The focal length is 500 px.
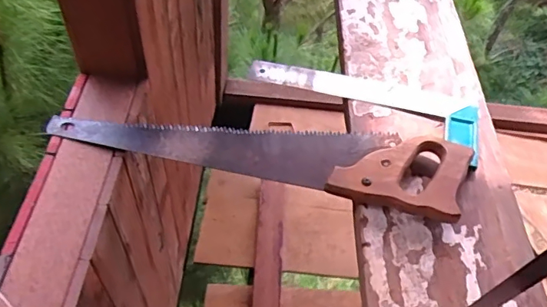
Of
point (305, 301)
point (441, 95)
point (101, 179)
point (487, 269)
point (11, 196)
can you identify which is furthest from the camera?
point (11, 196)

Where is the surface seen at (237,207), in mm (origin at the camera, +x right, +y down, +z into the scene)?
(-92, 136, 1252)

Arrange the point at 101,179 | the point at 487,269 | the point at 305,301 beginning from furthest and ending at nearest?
the point at 305,301, the point at 101,179, the point at 487,269

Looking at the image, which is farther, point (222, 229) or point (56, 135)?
point (222, 229)

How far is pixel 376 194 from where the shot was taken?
21.22 inches

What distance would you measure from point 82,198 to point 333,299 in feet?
2.50

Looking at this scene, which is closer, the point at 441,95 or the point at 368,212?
the point at 368,212

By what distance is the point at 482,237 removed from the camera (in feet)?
1.78

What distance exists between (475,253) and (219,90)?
1.02 m

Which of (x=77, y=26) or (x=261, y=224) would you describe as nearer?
(x=77, y=26)

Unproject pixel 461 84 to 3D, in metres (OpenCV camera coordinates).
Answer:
(0.254, -0.094, 0.674)

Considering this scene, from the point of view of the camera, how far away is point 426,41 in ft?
2.38

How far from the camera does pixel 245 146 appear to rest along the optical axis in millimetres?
586

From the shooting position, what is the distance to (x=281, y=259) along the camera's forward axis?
1.21 meters

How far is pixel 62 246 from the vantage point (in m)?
0.52

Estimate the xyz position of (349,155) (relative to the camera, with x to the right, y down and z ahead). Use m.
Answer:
(0.088, 0.002, 0.576)

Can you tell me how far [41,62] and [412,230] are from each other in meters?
1.13

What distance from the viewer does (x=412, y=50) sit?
2.333ft

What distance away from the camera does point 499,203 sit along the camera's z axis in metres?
0.57

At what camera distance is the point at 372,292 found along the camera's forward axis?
1.622ft

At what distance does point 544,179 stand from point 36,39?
142.7 cm

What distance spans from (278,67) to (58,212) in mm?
333

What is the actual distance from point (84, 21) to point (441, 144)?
17.52 inches
